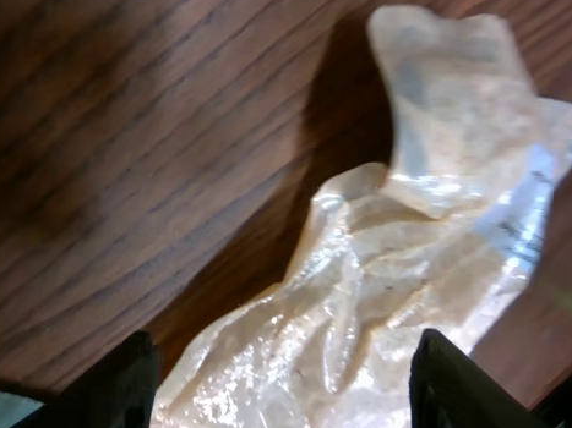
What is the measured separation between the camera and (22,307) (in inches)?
4.12

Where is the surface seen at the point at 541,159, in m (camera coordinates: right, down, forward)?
(0.067, -0.014, 0.108)

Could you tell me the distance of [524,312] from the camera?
260 mm

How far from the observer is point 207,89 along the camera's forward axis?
0.340 feet

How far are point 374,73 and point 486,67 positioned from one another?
0.03 metres

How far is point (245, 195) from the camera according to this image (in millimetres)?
123

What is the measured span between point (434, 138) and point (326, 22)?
4.7 cm

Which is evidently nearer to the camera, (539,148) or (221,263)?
(539,148)

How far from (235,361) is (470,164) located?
92 mm

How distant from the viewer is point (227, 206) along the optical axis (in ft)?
0.40

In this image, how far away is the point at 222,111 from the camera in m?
0.11

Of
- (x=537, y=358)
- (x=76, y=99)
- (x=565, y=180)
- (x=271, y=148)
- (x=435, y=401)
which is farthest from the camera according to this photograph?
(x=537, y=358)

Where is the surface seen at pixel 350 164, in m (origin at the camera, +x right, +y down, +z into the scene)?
(0.022, -0.017, 0.138)

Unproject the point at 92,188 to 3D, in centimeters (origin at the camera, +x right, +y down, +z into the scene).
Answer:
(-5.0, -0.7, 10.0)

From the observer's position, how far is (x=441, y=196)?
0.323 feet

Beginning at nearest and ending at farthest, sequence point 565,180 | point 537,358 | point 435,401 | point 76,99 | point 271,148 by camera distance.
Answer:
point 435,401 → point 76,99 → point 271,148 → point 565,180 → point 537,358

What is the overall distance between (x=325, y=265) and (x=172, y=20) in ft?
0.28

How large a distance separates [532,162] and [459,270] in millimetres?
42

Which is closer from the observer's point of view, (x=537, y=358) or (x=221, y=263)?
(x=221, y=263)

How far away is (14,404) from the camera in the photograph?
0.11 metres

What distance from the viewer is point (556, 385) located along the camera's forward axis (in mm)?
357

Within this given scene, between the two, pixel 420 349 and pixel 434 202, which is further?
pixel 434 202

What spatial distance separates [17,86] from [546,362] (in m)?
0.38
